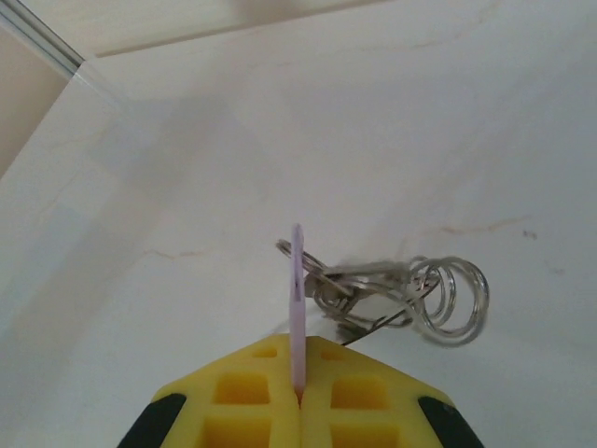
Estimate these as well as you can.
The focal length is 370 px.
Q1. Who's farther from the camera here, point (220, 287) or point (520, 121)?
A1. point (220, 287)

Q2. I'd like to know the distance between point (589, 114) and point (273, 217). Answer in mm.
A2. 214

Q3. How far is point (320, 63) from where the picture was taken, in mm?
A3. 348

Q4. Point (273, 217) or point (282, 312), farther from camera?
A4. point (273, 217)

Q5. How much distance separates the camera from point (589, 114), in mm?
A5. 216

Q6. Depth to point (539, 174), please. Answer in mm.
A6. 213

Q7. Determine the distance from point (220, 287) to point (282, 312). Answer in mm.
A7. 59

